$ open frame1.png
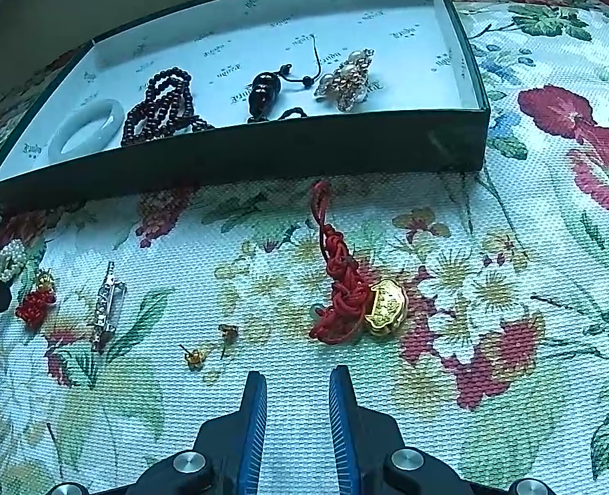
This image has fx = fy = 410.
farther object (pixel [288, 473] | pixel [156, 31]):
pixel [156, 31]
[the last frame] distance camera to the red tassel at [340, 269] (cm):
14.5
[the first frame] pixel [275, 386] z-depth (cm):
13.7
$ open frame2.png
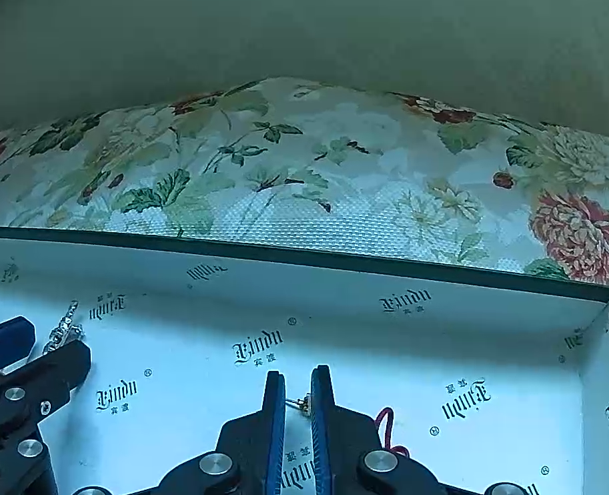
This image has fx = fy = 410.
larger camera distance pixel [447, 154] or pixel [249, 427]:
pixel [447, 154]
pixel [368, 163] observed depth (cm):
21.0
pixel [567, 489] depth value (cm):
10.0
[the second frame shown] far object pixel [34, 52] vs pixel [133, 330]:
pixel [34, 52]
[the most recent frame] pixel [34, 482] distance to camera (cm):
6.8
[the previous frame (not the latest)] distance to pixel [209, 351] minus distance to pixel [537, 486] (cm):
9.1
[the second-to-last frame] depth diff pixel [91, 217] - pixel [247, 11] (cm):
-9.2
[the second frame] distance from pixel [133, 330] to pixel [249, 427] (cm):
8.9
